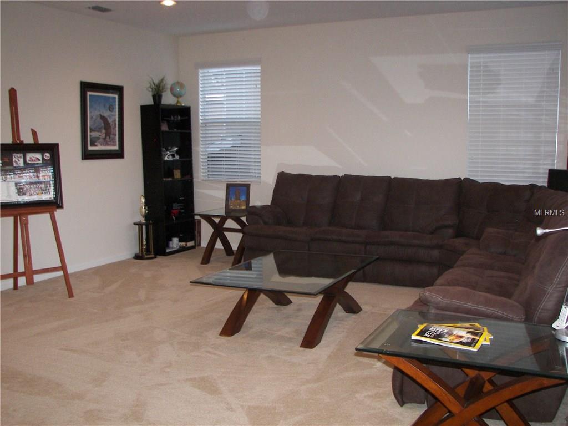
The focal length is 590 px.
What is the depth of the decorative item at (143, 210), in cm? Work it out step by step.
Edges: (143, 195), (143, 223)
Physical size ≈ 33.4 cm
Size in pixels = 223 − 195 = 28 px
Distance from the camera = focal length × physical size ÷ size in pixels = 590 × 33.4 ÷ 28 = 703.8 cm
